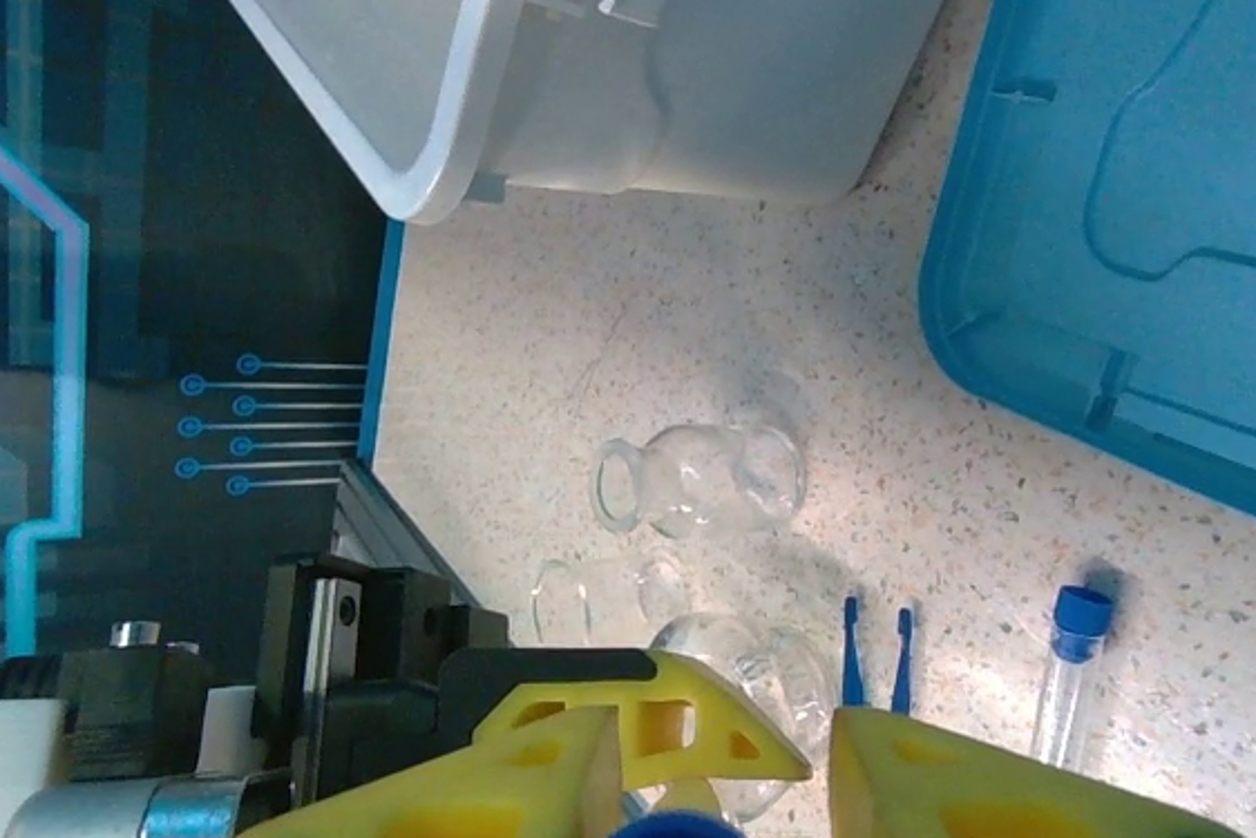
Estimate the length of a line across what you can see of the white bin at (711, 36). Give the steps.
Actual size: about 23.3 cm
Edges: (267, 51), (917, 51)
Size in pixels = 917 - 267 = 650 px
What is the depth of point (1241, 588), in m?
0.232
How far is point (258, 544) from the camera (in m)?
0.769
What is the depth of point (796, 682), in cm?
34.9
